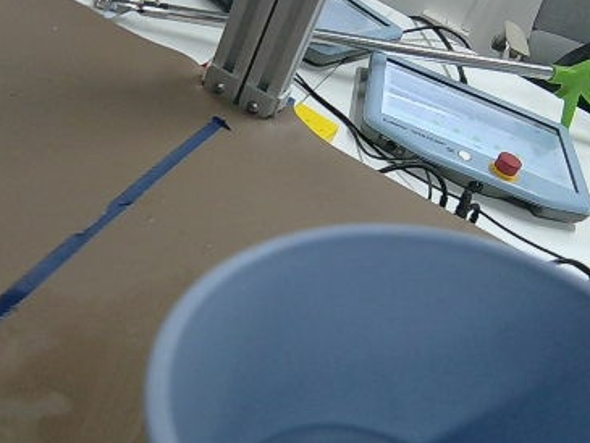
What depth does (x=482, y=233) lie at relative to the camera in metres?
0.619

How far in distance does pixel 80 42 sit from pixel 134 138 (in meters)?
0.125

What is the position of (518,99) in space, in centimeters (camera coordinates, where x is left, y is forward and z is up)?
(-32.6, 108.0, 17.9)

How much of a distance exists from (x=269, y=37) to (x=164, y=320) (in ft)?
0.837

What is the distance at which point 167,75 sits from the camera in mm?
611

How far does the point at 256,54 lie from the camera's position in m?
0.582

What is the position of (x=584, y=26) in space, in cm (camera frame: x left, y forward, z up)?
(-75.0, 189.7, 50.5)

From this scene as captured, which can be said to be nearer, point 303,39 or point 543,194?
point 303,39

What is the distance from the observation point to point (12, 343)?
372 millimetres

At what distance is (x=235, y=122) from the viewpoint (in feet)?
1.952

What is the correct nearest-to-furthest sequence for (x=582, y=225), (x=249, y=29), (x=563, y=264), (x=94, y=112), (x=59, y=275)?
(x=59, y=275), (x=94, y=112), (x=249, y=29), (x=563, y=264), (x=582, y=225)

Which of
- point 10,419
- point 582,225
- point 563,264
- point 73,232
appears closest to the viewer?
point 10,419

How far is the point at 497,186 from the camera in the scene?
0.850 metres

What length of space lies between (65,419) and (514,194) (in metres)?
0.632

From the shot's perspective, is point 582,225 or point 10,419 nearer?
point 10,419

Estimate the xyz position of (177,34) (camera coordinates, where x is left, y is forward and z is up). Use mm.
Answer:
(138, 868, 219)

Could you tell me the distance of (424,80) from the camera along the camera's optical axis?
0.996 meters

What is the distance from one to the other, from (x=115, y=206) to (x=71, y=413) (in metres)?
0.152

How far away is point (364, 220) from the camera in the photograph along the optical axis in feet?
1.847

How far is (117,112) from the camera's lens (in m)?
0.546

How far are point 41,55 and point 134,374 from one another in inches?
11.59

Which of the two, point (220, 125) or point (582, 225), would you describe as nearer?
point (220, 125)

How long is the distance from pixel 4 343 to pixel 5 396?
0.100 feet
